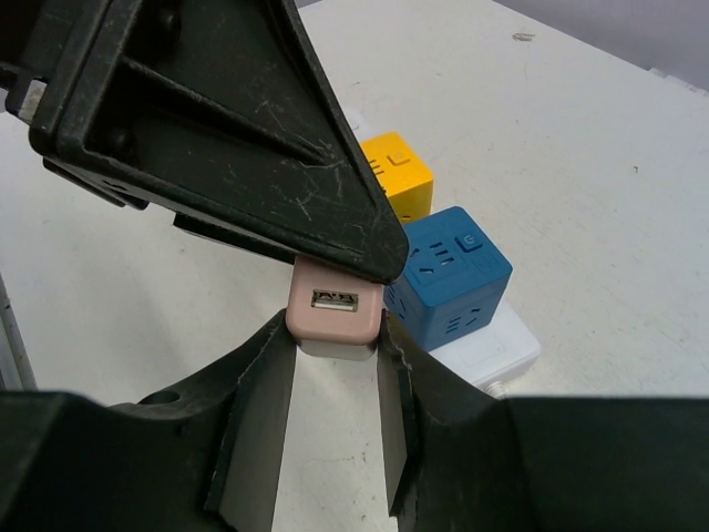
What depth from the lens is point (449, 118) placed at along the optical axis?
0.474 meters

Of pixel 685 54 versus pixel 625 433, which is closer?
pixel 625 433

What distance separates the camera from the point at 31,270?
1.198 feet

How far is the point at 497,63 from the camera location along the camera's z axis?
539mm

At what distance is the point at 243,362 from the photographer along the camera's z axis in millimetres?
96

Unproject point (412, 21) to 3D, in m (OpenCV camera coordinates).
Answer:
(0.082, -0.355, 0.609)

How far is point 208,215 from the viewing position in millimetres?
101

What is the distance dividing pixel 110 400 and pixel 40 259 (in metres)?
0.162

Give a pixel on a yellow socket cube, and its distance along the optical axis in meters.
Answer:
[401,172], 0.293 meters

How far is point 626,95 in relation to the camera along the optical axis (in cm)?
49.2

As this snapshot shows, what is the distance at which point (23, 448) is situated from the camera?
3.4cm

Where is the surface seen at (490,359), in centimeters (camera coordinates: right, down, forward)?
(8.6, 5.5, 27.6)

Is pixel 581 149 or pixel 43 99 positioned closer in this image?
pixel 43 99

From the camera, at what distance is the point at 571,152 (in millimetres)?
437

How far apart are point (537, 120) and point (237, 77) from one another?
445mm

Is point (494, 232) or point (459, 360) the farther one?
point (494, 232)

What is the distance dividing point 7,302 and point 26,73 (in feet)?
1.097

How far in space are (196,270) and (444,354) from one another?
0.701ft
